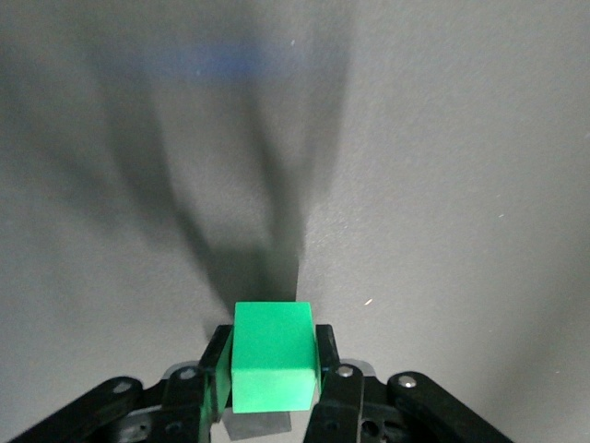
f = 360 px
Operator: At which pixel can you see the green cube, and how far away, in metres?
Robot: (273, 355), 0.140 m
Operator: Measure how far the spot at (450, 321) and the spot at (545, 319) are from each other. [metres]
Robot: 0.067
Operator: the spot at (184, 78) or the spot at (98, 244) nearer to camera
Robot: spot at (184, 78)
